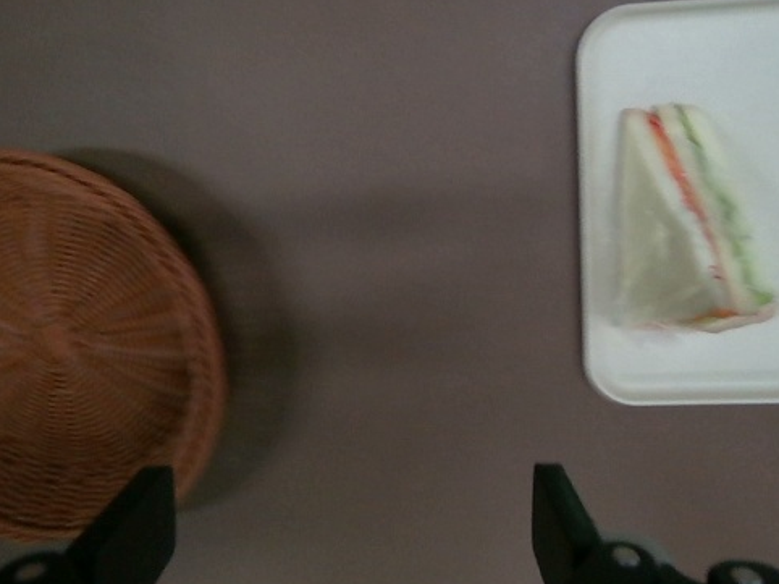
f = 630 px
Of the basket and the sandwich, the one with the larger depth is the basket.
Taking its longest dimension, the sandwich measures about 14.4 centimetres.
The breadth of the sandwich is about 8.2 centimetres.
